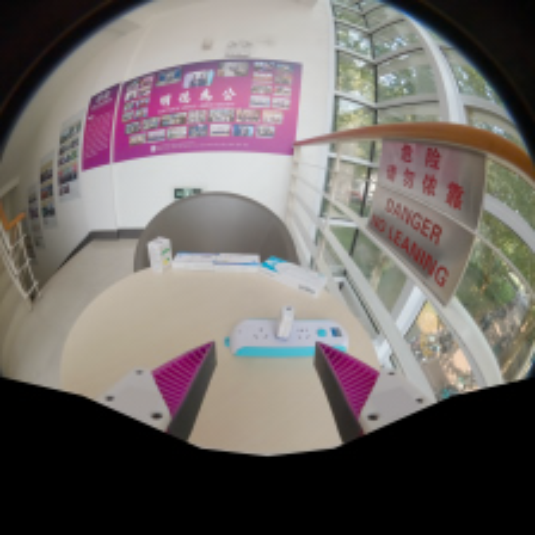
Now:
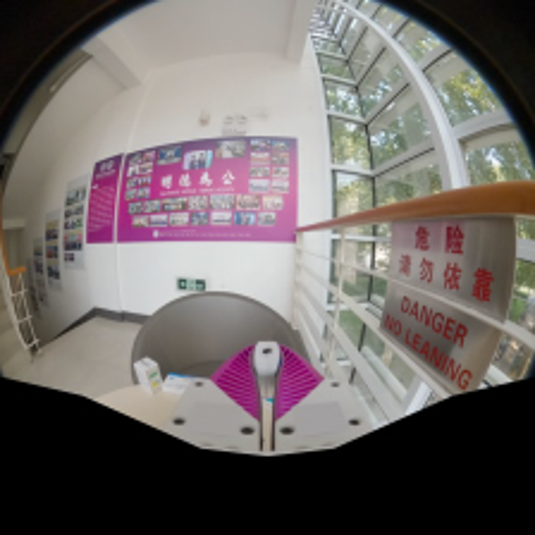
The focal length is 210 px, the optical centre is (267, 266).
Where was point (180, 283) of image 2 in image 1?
[176, 192]
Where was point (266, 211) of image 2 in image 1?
[265, 124]
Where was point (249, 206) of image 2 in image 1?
[249, 119]
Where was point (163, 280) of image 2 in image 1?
[160, 192]
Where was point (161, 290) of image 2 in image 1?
[157, 201]
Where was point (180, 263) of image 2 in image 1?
[177, 174]
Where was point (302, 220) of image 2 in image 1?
[300, 135]
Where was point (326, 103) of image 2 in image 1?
[335, 40]
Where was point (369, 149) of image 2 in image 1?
[375, 85]
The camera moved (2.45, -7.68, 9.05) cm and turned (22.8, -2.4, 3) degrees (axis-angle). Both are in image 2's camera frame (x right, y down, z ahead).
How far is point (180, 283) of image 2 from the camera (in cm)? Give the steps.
In image 1: (176, 192)
Lens distortion: too large to triangulate
Depth: about 219.8 cm
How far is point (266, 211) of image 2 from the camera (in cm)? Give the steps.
In image 1: (265, 124)
Lens distortion: too large to triangulate
Depth: about 209.3 cm
